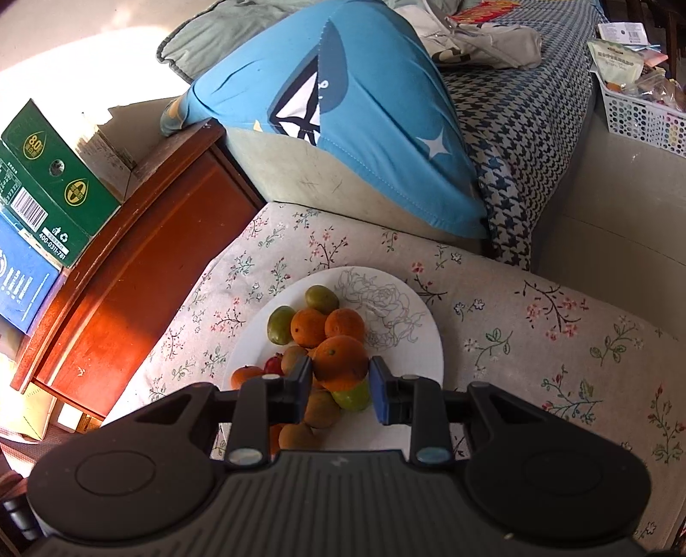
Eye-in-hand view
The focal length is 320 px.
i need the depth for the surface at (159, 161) About 36.3 cm.
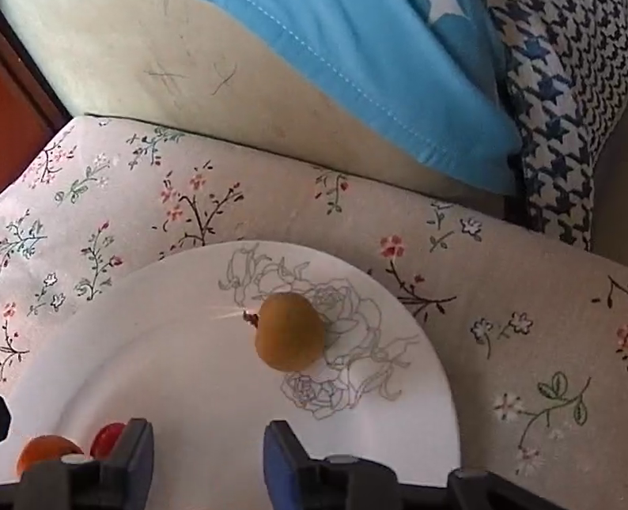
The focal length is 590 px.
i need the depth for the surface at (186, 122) About 33.8 cm.
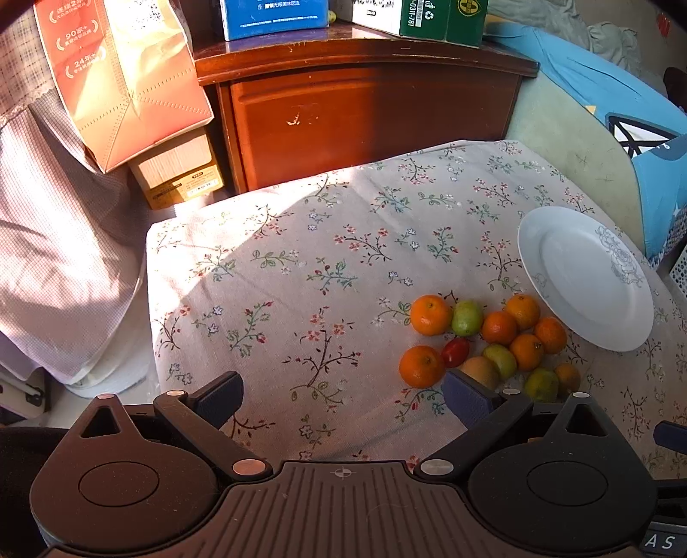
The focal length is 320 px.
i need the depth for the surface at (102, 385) About 48.1 cm.
